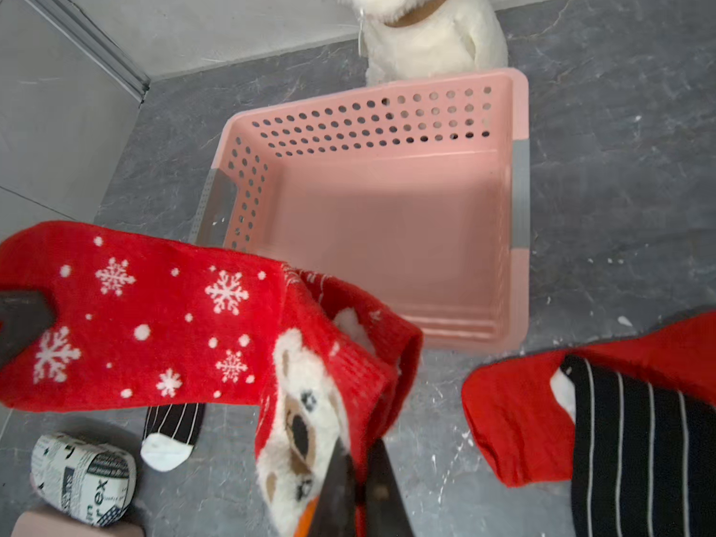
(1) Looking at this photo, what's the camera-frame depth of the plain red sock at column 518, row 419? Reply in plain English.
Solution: From the lens, the plain red sock at column 518, row 419 is about 24.3 centimetres away.
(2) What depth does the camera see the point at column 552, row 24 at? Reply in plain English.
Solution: From the viewpoint of this photo, the point at column 552, row 24 is 34.8 centimetres away.
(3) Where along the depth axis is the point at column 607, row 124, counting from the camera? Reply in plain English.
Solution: Judging by eye, the point at column 607, row 124 is 29.4 centimetres from the camera.
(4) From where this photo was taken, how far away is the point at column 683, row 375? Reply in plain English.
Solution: Judging by eye, the point at column 683, row 375 is 21.7 centimetres from the camera.
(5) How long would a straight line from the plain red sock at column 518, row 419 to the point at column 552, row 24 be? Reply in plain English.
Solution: The 3D distance between the plain red sock at column 518, row 419 and the point at column 552, row 24 comes to 38.5 centimetres.
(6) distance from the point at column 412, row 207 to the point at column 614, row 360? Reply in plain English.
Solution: The straight-line distance between the point at column 412, row 207 and the point at column 614, row 360 is 20.7 centimetres.
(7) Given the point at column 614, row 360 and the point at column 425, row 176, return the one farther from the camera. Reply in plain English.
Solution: For the point at column 614, row 360 versus the point at column 425, row 176, the deeper object is the point at column 425, row 176.
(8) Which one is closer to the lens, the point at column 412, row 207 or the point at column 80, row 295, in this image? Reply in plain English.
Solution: Between the point at column 412, row 207 and the point at column 80, row 295, the one more in the foreground is the point at column 80, row 295.
